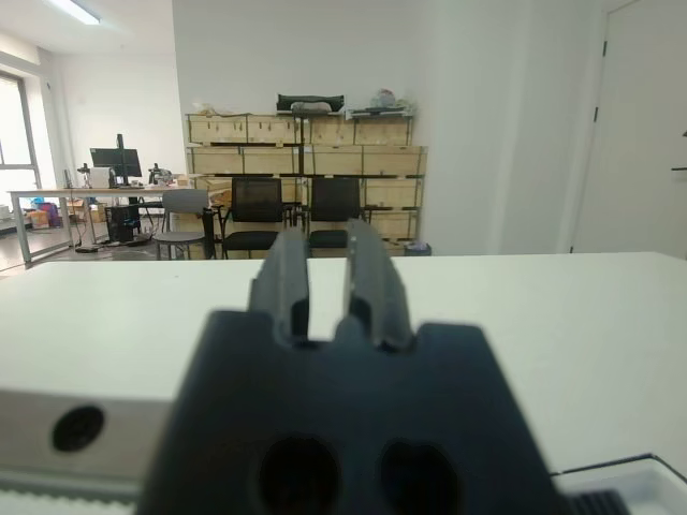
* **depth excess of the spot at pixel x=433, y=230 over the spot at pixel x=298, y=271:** 2.64 metres
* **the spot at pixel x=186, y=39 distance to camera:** 2.78 metres
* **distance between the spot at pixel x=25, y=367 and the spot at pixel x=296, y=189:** 2.83 metres
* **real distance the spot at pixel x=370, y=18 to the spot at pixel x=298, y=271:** 3.38 metres
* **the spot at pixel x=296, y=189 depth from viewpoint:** 3.02 metres
